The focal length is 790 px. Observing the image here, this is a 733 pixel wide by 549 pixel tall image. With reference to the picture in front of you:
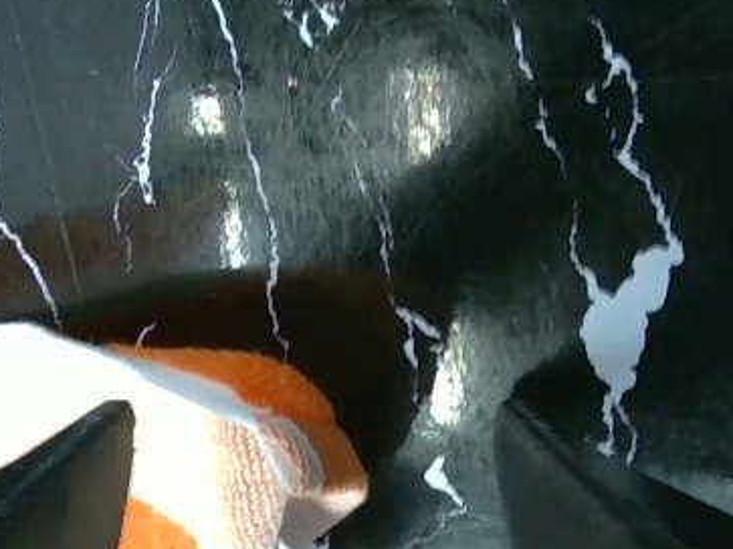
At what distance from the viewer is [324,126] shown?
0.478 feet

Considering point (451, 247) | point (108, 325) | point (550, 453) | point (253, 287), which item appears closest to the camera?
point (550, 453)

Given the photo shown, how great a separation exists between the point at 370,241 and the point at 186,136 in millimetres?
44

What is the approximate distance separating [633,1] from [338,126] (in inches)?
2.07

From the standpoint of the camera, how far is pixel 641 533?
0.281ft

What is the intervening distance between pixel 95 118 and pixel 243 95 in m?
0.039

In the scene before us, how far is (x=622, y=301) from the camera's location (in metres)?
0.134

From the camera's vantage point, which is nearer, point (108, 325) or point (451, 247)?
point (451, 247)

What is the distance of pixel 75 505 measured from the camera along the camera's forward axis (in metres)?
0.111

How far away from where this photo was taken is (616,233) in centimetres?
13.1

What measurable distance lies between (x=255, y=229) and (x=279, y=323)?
2.1 centimetres

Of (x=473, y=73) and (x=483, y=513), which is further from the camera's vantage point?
(x=483, y=513)

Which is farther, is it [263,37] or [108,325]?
[108,325]

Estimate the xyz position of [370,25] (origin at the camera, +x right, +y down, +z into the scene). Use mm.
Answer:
(1, -42, 135)

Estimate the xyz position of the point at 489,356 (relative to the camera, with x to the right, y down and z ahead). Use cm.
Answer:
(2.3, 1.5, 14.8)

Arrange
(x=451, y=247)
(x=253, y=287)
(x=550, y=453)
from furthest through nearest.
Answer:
1. (x=253, y=287)
2. (x=451, y=247)
3. (x=550, y=453)

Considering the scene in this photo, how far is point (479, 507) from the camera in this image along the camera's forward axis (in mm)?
163

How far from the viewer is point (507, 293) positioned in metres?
0.143

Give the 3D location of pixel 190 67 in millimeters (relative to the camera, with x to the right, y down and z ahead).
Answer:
(-34, -40, 153)

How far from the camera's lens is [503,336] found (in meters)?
0.146

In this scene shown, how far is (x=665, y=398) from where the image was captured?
0.450 feet

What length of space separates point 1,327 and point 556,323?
14.5 cm

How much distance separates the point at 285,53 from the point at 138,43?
1.32 inches
